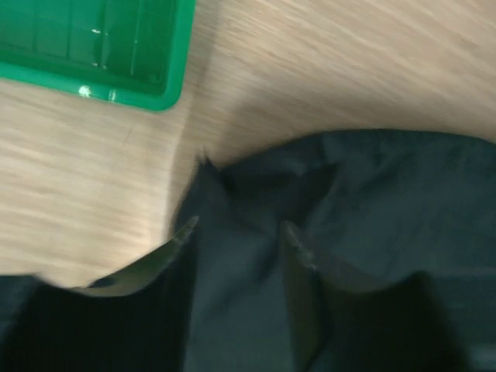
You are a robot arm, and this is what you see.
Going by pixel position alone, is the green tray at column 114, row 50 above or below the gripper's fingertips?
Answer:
Above.
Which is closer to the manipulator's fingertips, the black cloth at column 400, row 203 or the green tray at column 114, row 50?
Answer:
The green tray.
